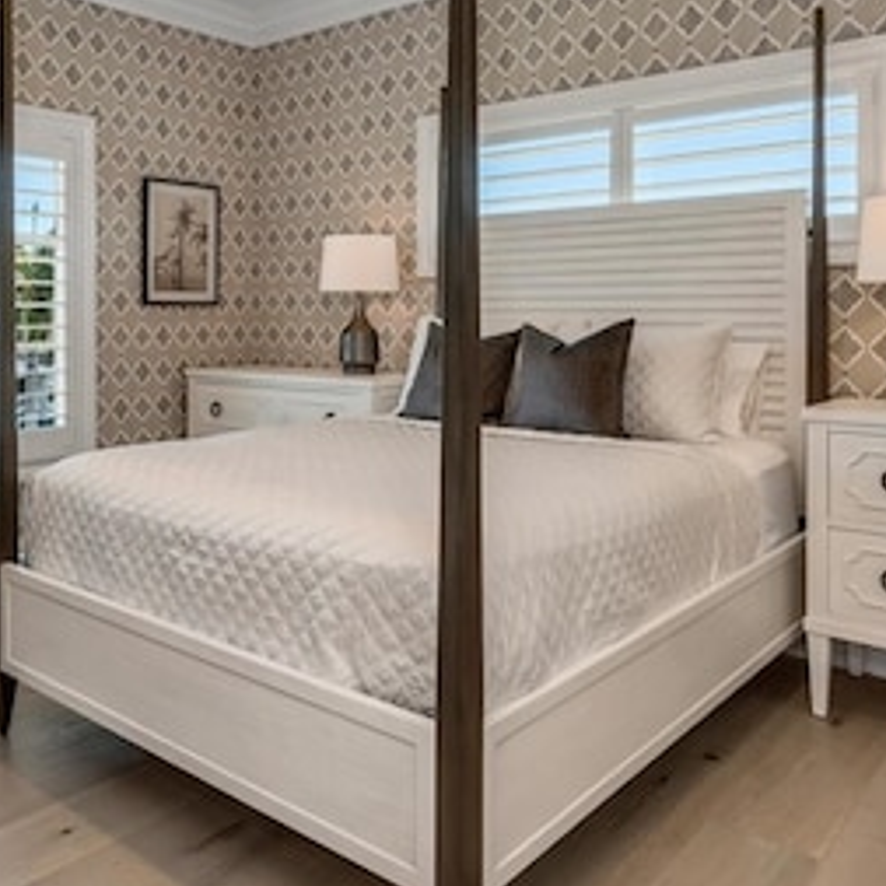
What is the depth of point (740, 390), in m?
3.250
